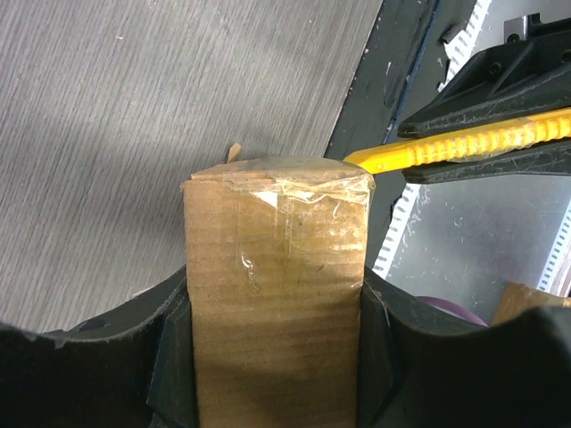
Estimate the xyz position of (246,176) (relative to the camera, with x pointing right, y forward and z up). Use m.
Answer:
(-0.010, 0.092, 0.010)

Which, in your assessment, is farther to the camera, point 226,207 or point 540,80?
point 540,80

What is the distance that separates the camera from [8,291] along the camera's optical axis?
0.213 metres

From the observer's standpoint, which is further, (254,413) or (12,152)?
(12,152)

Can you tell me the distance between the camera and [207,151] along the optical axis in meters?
0.257

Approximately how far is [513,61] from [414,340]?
16.5 cm

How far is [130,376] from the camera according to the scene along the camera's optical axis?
64 millimetres

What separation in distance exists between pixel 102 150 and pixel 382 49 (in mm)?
250

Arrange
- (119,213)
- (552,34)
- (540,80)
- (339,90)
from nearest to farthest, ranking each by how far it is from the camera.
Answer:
1. (540,80)
2. (552,34)
3. (119,213)
4. (339,90)

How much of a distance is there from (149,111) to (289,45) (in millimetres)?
120

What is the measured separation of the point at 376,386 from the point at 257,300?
36mm

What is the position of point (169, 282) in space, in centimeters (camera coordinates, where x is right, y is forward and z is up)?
(-3.5, 10.5, -2.0)

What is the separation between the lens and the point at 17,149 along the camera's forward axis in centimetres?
20.2

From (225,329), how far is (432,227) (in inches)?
13.75

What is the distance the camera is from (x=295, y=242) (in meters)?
0.094

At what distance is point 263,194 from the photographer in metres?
0.091

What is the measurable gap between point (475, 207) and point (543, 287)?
26.1 cm

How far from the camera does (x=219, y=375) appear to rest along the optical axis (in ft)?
0.319

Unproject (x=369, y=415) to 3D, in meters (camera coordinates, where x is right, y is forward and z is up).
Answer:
(0.022, 0.090, -0.052)

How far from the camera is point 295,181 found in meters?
0.091

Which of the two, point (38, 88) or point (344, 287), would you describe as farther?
point (38, 88)

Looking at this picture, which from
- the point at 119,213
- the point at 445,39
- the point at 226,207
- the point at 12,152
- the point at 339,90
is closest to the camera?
the point at 226,207

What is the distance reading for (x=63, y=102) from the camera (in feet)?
0.685
